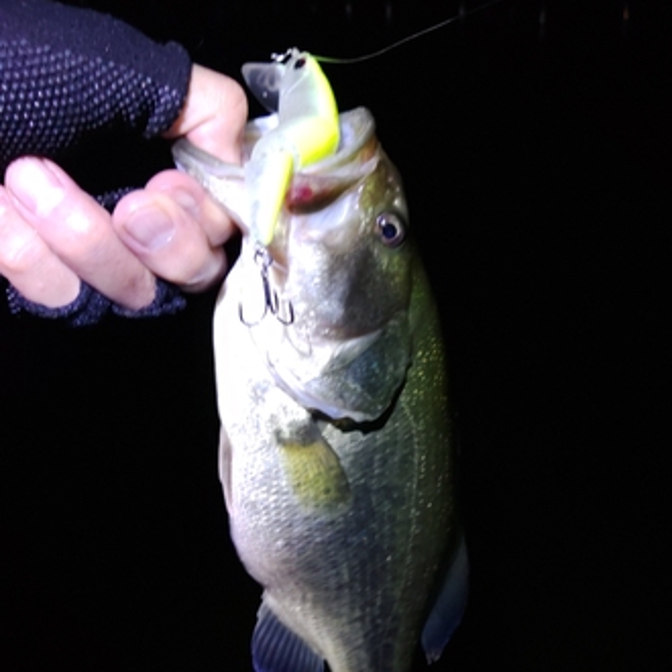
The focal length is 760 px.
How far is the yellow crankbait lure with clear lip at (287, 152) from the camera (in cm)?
21.9
